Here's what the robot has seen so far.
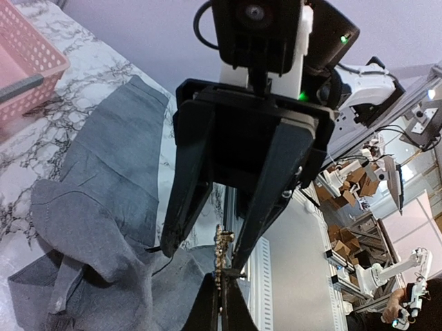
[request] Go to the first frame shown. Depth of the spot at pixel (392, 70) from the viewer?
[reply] 55.8 centimeters.
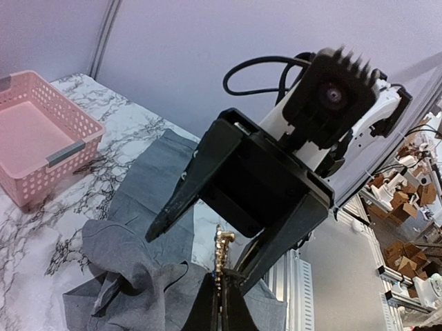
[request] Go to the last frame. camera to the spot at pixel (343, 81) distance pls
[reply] 9.3 centimeters.
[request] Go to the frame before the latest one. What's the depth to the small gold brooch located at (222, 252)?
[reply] 9.0 centimeters.
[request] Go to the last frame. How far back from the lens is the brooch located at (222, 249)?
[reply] 9.1 centimeters.
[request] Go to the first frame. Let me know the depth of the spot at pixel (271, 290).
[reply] 45.5 centimeters.
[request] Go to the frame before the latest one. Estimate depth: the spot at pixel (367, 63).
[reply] 33.5 centimeters.
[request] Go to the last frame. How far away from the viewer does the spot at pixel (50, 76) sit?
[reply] 53.2 centimeters.
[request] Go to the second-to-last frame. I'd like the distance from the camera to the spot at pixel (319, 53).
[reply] 15.9 centimeters.
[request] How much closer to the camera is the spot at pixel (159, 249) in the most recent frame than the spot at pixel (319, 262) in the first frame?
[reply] 34.3 centimeters.
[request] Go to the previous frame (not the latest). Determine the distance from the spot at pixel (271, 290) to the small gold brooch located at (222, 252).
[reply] 45.4 centimeters.
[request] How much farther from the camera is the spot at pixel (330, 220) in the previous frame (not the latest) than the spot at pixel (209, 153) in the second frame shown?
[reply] 334.6 centimeters.
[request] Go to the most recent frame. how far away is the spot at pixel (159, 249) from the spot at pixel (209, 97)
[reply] 49.5 centimeters.
